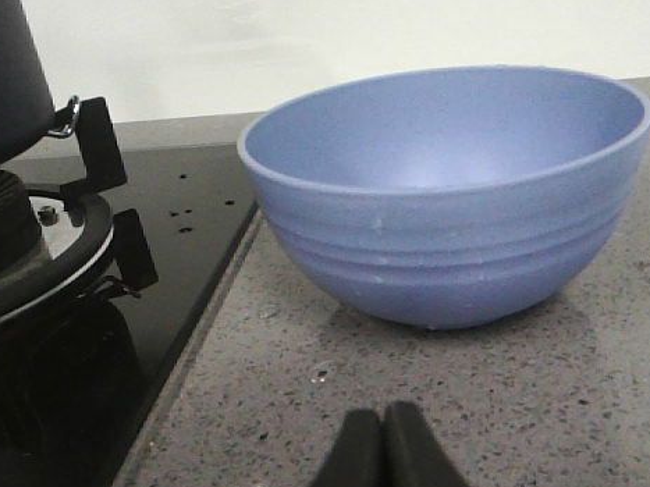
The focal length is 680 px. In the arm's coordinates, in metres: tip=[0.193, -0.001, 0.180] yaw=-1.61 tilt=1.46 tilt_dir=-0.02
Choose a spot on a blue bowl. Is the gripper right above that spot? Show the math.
Blue bowl: pixel (443, 194)
Where the gripper would land: below the picture
Gap right in the picture ≈ 0.019 m
Gap up in the picture ≈ 0.089 m
Picture right, in the arm's axes = (cos(yaw), sin(yaw)) = (cos(-1.61), sin(-1.61)) = (-0.039, -0.999)
Picture up, in the arm's axes = (-sin(yaw), cos(yaw)) = (0.999, -0.039)
Move = gap right × picture right + gap up × picture up = 0.019 × (-0.039, -0.999) + 0.089 × (0.999, -0.039) = (0.088, -0.022) m
Target = tip + move = (0.193, -0.001) + (0.088, -0.022) = (0.281, -0.023) m
Length of the move = √(0.088² + (-0.022)²) = 0.091 m
Lined up (within 0.02 m)? 0.091 ≥ 0.02, so no
